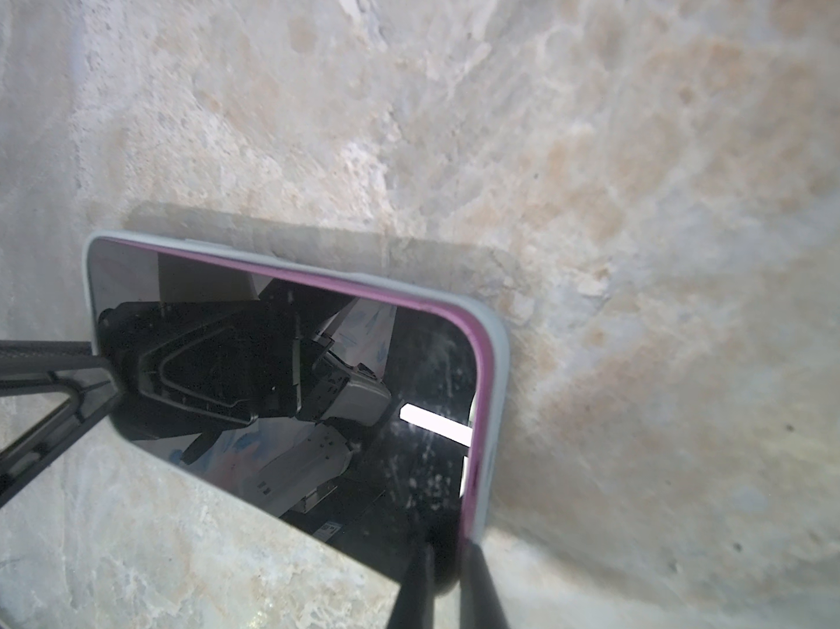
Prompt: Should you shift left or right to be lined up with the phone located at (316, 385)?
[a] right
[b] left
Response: [b] left

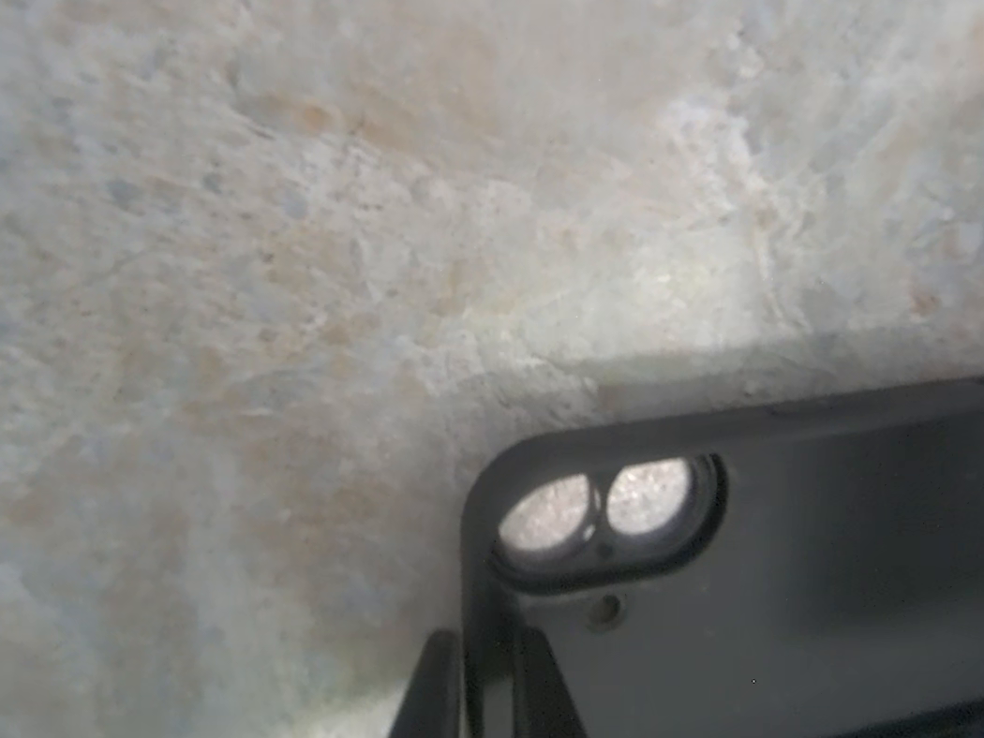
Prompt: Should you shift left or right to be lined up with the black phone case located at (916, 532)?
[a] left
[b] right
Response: [b] right

